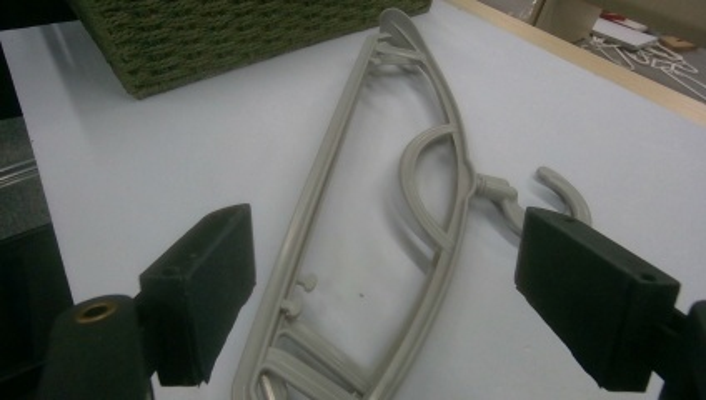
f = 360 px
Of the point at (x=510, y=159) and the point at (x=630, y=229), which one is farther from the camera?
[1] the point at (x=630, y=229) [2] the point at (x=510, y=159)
[2]
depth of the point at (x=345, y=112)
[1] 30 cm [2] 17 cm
[1]
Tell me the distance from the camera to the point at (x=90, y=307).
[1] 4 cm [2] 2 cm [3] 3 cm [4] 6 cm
[4]
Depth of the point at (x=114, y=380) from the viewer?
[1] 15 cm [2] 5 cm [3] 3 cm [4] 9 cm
[2]
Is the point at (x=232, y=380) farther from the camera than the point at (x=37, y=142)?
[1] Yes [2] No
[2]
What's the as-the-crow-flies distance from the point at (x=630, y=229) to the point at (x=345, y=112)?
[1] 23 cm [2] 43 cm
[1]
